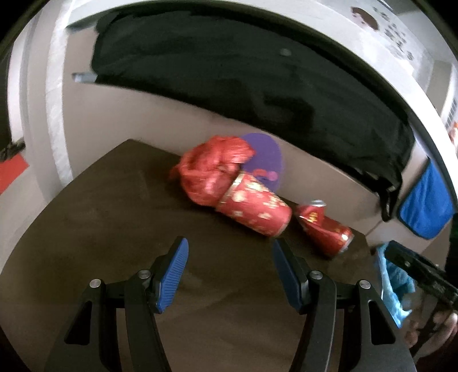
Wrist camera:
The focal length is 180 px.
1. If the image were flipped top-to-bottom, would the can at x=326, y=229 lie to the right or left of the cup at x=254, y=208?
right
2. To push the cup at x=254, y=208 away from the can at x=326, y=229, which side of the cup at x=254, y=208 does my hand go on, left or right, from the camera's view?
right
